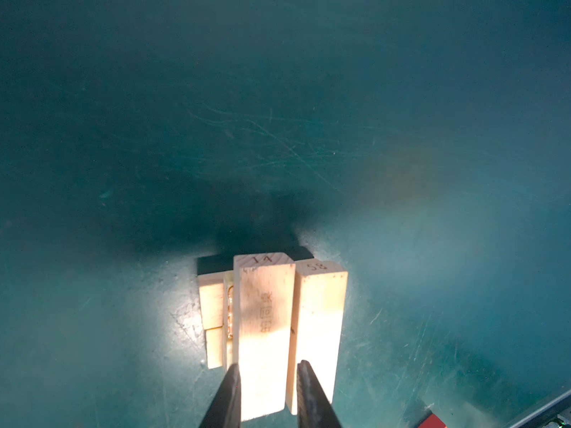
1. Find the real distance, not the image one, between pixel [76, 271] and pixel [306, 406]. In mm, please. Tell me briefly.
Just about 115 millimetres.
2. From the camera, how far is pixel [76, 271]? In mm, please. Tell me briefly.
Roughly 105 millimetres from the viewpoint.
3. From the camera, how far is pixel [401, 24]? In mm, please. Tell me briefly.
Looks like 148 millimetres.
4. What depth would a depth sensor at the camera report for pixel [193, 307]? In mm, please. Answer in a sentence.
The camera is 130 millimetres from pixel [193, 307].
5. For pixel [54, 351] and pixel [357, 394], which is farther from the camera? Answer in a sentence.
The more distant is pixel [357, 394].
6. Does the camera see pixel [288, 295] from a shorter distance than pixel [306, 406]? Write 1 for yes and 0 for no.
0
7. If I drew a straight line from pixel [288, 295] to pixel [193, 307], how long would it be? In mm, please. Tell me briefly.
Around 61 millimetres.
